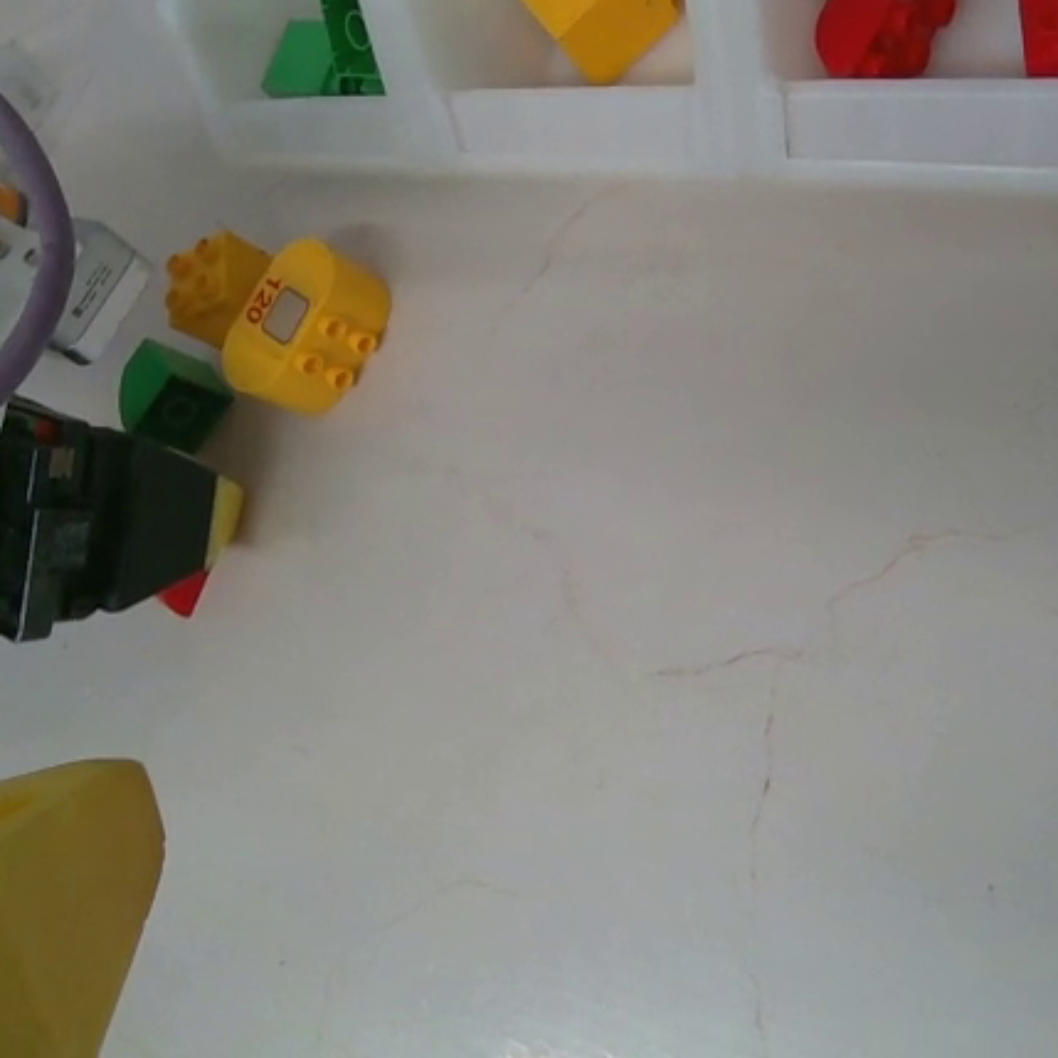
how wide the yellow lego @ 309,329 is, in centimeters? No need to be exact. About 5cm.
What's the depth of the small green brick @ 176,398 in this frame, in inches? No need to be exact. The depth is 15in.
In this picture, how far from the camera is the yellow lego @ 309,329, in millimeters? It's 347mm away.
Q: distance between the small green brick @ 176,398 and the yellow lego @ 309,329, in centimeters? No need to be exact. Somewhere around 8cm.
